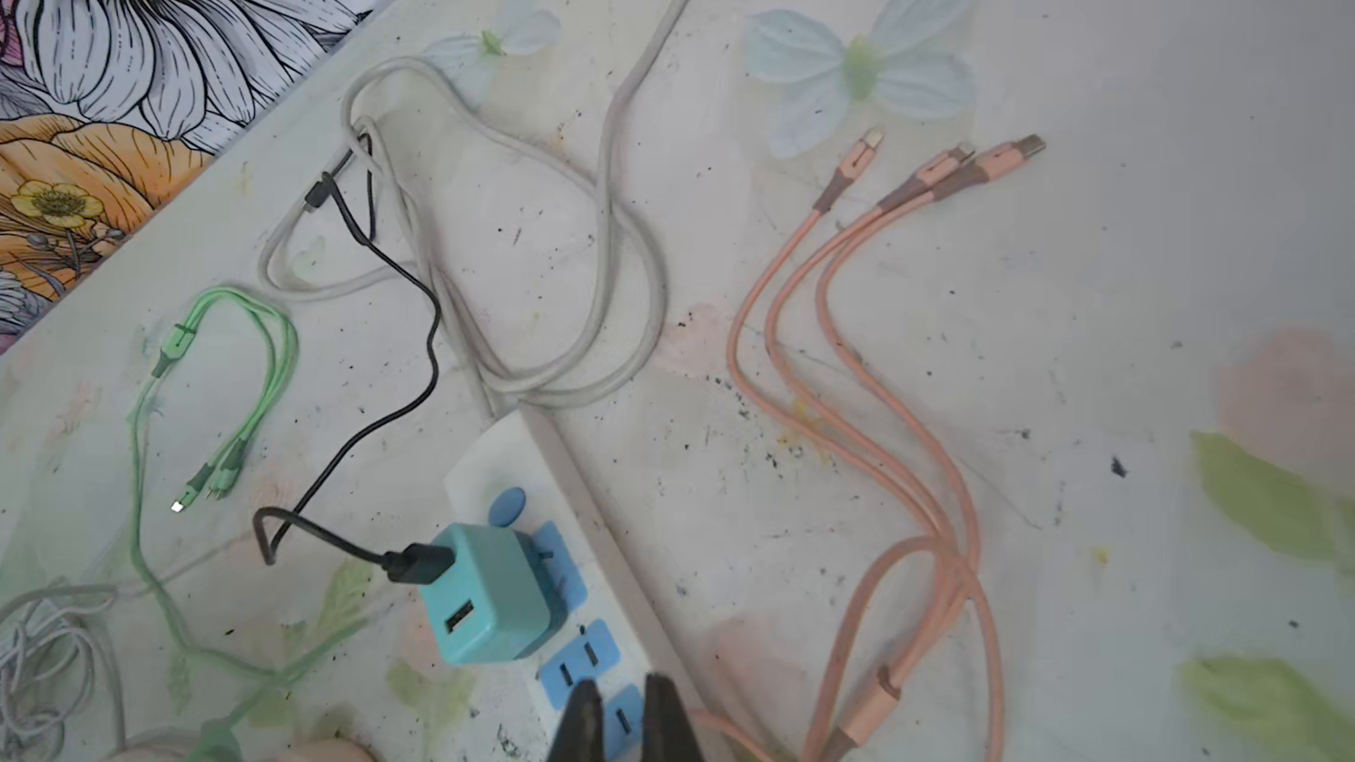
(1) The teal charger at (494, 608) wider than 0.026 metres?
Solution: yes
(2) Down or up in the picture: which way must the power strip go to end up at the teal charger?
Solution: down
